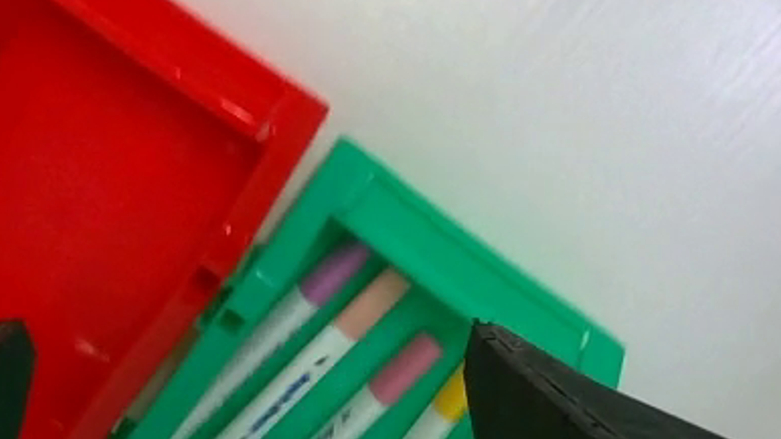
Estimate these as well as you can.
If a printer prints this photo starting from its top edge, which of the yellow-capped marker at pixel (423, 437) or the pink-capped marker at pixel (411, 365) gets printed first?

the pink-capped marker

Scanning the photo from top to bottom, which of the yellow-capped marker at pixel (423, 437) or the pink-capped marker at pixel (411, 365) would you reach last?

the yellow-capped marker

